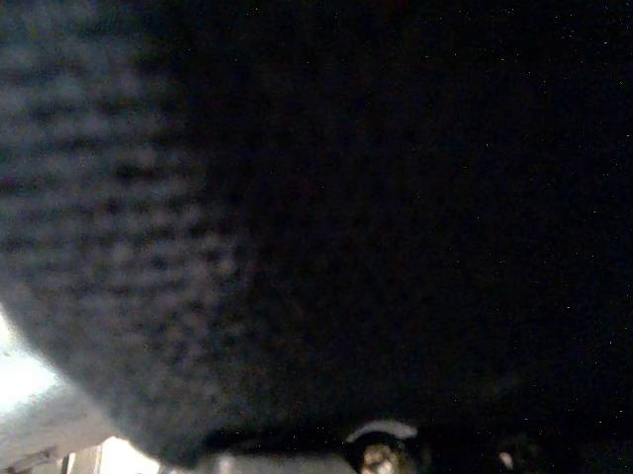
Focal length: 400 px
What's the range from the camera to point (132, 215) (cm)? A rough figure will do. approx. 5 cm
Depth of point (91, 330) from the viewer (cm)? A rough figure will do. approx. 6 cm
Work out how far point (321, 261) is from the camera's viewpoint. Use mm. approx. 62 mm
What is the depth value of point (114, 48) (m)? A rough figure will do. approx. 0.03 m
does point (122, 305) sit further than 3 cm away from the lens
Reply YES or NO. YES
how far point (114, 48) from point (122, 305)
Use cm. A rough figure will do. approx. 4 cm
